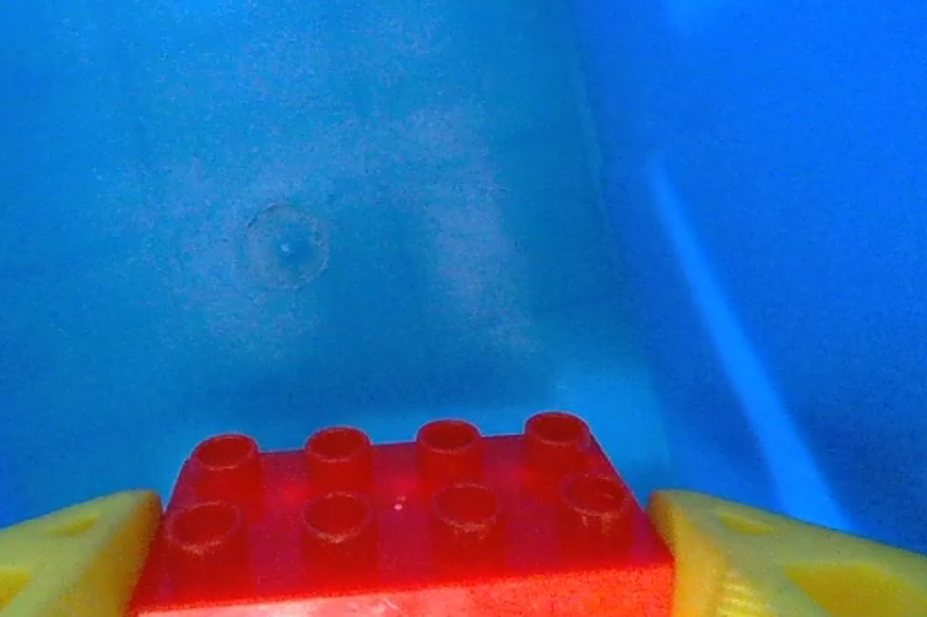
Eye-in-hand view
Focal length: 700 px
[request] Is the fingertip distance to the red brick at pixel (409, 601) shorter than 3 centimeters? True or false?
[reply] true
